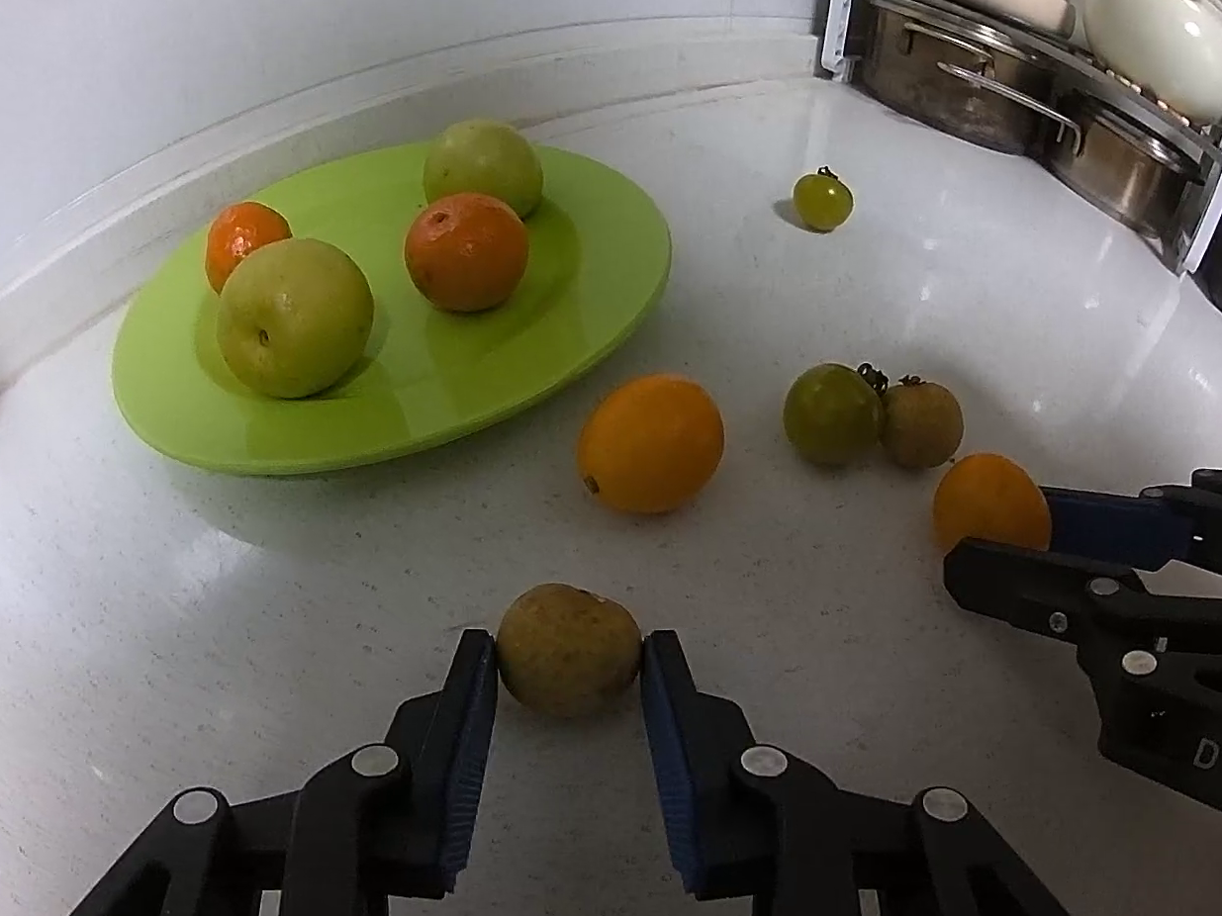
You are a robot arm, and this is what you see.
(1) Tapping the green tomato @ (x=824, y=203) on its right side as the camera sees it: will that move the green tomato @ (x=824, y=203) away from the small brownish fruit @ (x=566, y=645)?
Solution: No
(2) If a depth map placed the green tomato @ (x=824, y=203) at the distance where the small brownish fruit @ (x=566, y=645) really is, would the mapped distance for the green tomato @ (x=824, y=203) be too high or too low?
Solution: Too low
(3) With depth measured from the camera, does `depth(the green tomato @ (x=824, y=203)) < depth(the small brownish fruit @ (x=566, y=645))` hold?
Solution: No
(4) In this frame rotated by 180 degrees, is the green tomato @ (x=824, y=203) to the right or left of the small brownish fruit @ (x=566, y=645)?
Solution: Left
